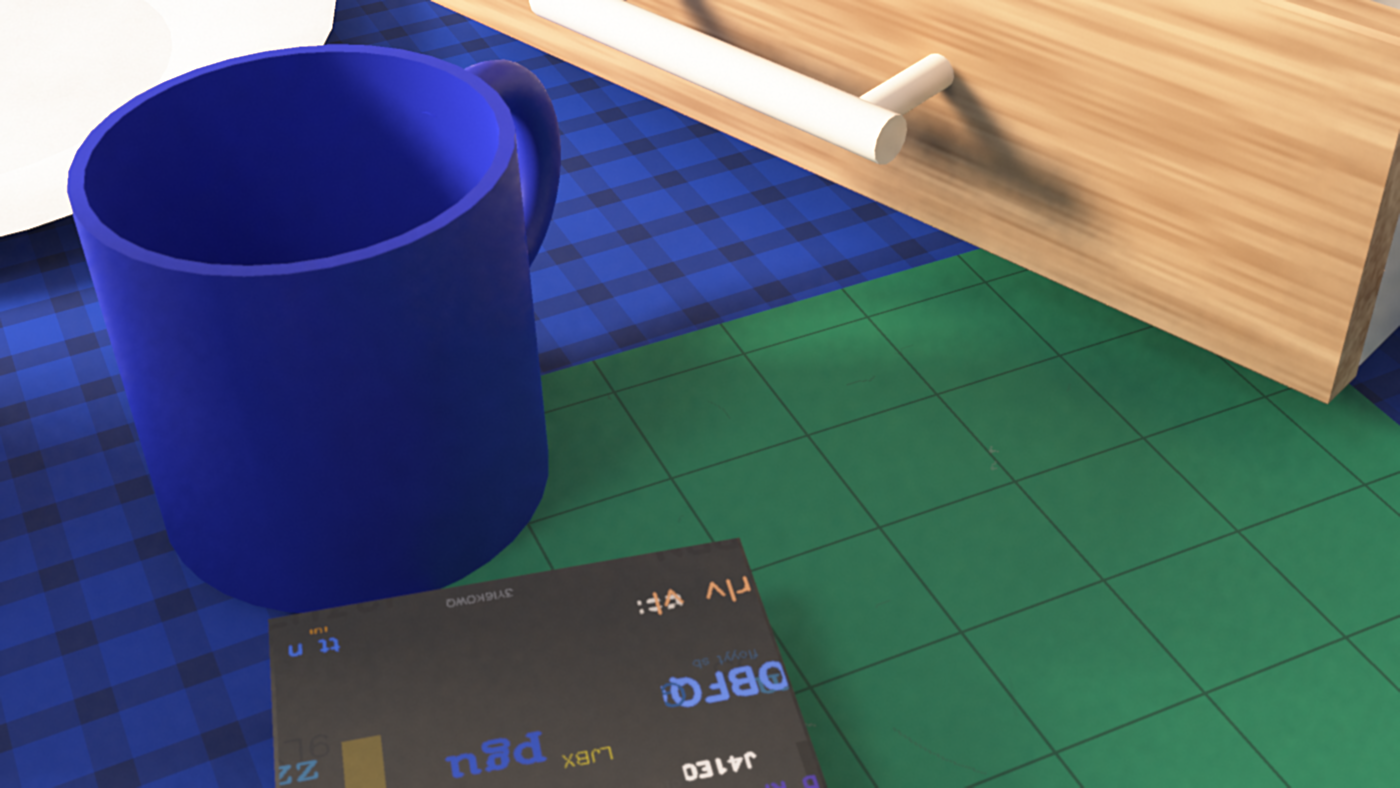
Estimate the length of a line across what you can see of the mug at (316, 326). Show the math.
Physical size ≈ 7.7 cm
Edges: (116, 361), (531, 289)
Size in the image = √((531 − 116)² + (361 − 289)²) = 421 px
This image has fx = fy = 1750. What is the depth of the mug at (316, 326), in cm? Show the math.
Depth = focal length × physical size / size in the image = 1750 × 7.7 / 421 = 32.0 cm
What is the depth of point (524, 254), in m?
0.34
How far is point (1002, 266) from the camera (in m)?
0.43
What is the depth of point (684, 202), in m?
0.46
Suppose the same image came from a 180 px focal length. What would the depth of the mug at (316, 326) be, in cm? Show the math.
Depth = focal length × physical size / size in the image = 180 × 7.7 / 421 = 3.3 cm
